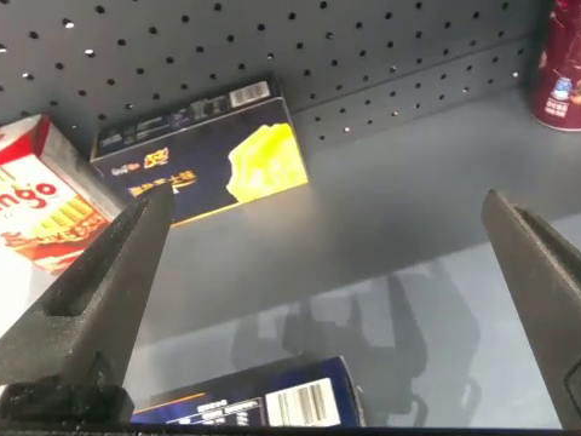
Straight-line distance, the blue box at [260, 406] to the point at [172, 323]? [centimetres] 18 centimetres
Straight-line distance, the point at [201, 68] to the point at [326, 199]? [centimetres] 15 centimetres
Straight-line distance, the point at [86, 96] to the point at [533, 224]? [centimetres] 32 centimetres
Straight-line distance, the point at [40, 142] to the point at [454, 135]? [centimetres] 35 centimetres
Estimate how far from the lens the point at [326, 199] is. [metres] 0.37 metres
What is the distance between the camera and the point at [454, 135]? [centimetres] 38 centimetres
